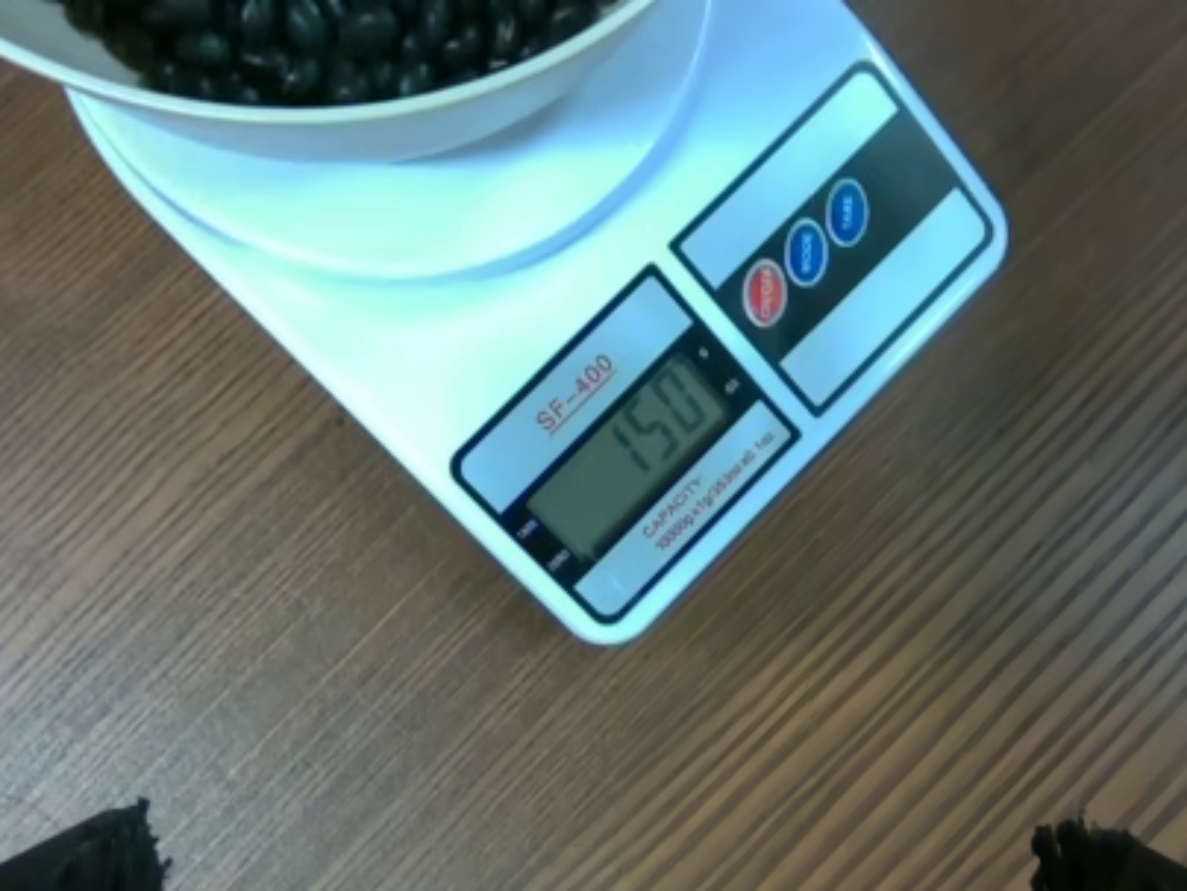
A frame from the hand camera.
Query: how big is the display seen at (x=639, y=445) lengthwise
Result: It comes to about 50 millimeters.
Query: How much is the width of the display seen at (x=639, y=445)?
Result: I'd estimate 20 millimeters.
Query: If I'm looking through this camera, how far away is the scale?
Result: It's roughly 221 millimeters from the lens.
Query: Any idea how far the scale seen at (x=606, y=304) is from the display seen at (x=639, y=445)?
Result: I get 33 millimeters.
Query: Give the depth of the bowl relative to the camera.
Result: Somewhere near 143 millimeters.
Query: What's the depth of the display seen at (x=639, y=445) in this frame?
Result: 227 millimeters.
